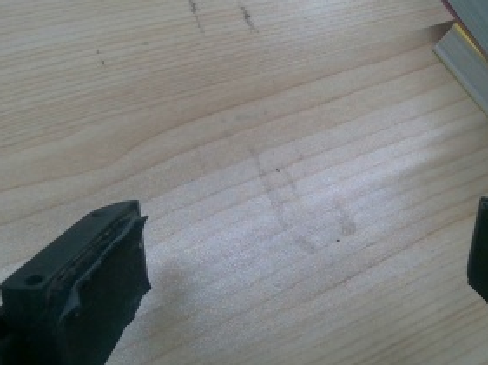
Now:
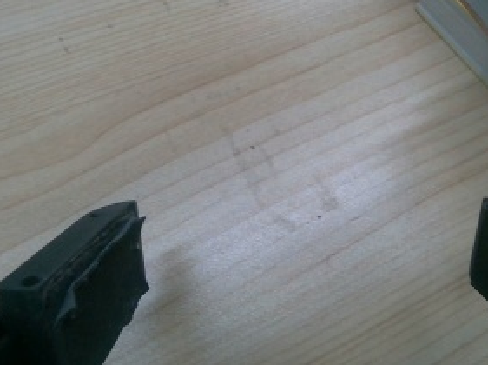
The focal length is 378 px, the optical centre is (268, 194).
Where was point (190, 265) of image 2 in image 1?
[213, 278]
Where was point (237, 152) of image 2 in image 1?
[262, 172]
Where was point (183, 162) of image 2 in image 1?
[211, 179]
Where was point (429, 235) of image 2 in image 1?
[440, 264]
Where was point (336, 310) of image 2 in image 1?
[350, 330]
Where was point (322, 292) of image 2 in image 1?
[338, 313]
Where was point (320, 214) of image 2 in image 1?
[339, 238]
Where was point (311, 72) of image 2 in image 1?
[335, 102]
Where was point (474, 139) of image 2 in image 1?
[484, 177]
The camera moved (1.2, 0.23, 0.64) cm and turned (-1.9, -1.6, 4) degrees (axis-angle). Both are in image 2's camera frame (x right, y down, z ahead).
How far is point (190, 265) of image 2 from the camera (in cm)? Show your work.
Same point in image 1: (213, 278)
Lens distortion: small
With the camera's turn undone = (213, 278) rotated by (1.9, 1.6, -4) degrees = (230, 268)
Shift in x = 230 - 190 = 40 px
Pixels from centre = 230 - 268 = -38 px
Depth = (focal length * move right - pixels from centre * move ahead) / shift = (378 * 1.2 - (-38) * 0.64) / 40 = (453.6 - (-24.32)) / 40 = 477.92 / 40 = 11.9 cm
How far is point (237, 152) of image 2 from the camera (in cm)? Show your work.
Same point in image 1: (262, 172)
Lens distortion: small
With the camera's turn undone = (262, 172) rotated by (1.9, 1.6, -4) degrees = (271, 160)
Shift in x = 271 - 237 = 34 px
Pixels from centre = 271 - 268 = 3 px
Depth = (focal length * move right - pixels from centre * move ahead) / shift = (378 * 1.2 - 3 * 0.64) / 34 = (453.6 - 1.92) / 34 = 451.68 / 34 = 13.3 cm
